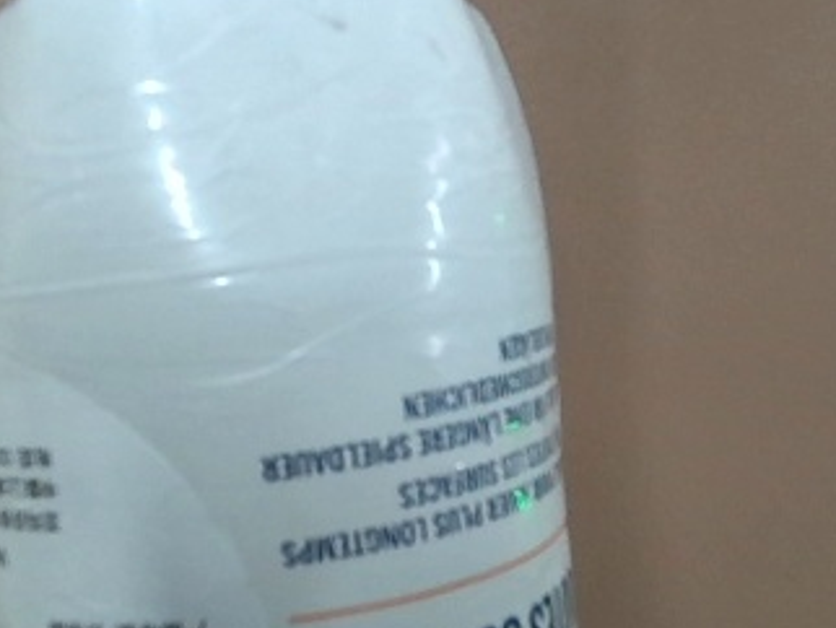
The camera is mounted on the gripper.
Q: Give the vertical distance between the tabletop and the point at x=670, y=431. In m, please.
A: 0.00 meters.
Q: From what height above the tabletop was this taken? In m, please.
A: 0.19 meters.
